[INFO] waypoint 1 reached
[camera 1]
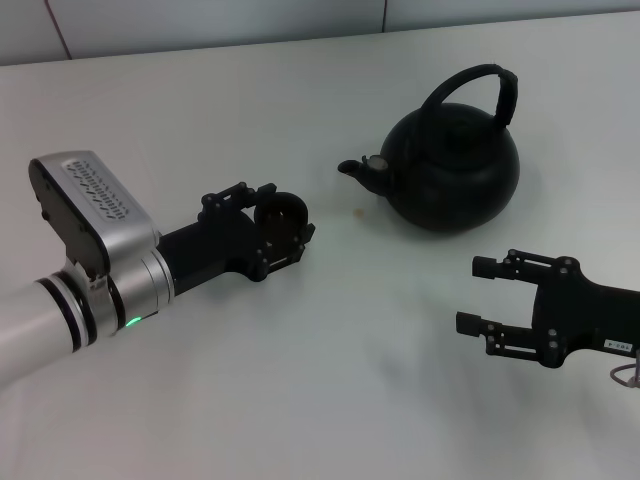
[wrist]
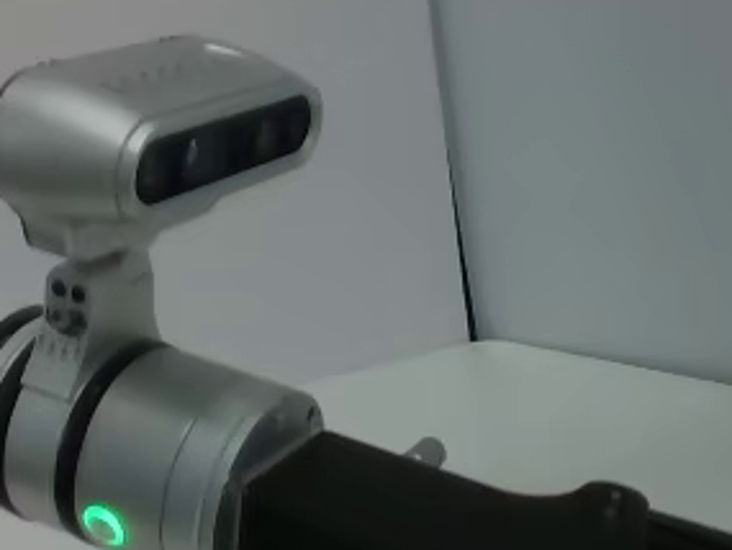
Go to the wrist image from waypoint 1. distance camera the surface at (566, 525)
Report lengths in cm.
37
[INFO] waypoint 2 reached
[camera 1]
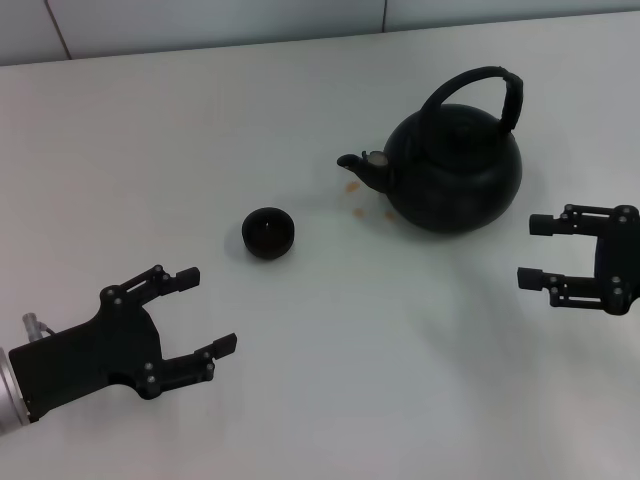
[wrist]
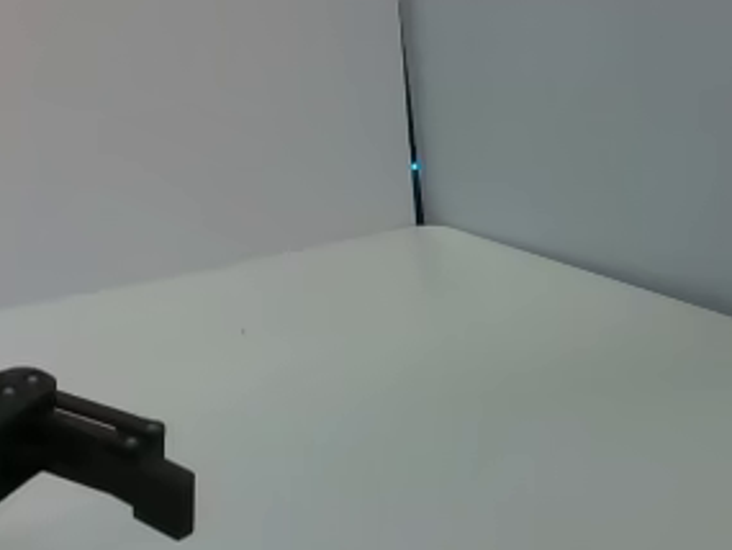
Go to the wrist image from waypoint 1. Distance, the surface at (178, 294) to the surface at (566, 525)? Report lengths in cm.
59
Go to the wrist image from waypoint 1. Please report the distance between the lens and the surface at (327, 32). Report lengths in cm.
97
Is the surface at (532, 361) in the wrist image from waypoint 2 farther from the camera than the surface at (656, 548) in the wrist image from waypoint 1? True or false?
True
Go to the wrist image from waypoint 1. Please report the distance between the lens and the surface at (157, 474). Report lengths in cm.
40
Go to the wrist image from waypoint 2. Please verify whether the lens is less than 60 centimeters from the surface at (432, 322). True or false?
False
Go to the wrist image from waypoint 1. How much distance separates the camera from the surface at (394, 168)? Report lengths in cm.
100
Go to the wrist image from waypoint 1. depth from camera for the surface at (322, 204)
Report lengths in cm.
98
